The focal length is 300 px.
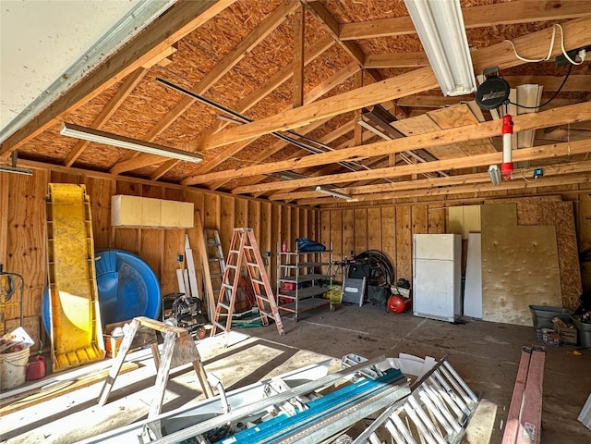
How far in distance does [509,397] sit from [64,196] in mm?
5687

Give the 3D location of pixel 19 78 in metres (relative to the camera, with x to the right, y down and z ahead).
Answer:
(-1.26, -0.66, 1.35)

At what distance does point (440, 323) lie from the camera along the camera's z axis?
5.71 m

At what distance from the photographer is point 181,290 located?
5.28 meters

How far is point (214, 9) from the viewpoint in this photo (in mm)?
1483

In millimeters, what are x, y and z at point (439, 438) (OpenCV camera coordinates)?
(1021, 1540, 2105)

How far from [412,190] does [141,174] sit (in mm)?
5456

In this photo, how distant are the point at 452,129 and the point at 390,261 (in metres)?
5.21

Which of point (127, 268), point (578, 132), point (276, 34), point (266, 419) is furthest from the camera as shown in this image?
point (127, 268)

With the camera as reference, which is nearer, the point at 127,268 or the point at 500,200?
the point at 127,268

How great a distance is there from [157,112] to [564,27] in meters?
3.59

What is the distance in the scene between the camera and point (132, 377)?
10.9ft

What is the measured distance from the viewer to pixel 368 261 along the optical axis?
769 cm

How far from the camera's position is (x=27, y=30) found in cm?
104

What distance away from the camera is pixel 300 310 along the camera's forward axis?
228 inches

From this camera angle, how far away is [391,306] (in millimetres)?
6402

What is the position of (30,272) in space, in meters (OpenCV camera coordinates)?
(-3.31, 0.63, 3.70)

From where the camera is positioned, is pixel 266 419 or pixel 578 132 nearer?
pixel 266 419

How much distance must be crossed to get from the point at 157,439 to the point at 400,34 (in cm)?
321

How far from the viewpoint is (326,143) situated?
4805 millimetres

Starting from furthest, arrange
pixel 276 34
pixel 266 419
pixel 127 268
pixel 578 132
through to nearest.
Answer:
pixel 127 268 → pixel 578 132 → pixel 276 34 → pixel 266 419

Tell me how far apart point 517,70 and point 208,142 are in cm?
312

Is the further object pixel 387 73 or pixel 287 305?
pixel 287 305
